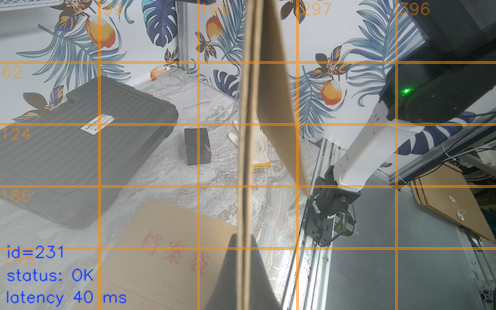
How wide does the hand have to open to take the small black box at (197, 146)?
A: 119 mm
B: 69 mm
B: 69 mm
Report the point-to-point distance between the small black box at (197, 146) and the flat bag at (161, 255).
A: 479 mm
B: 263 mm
B: 263 mm
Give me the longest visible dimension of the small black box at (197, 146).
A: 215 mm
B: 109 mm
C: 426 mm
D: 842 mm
B: 109 mm
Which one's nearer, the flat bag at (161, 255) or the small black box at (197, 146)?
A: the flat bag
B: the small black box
A: the flat bag
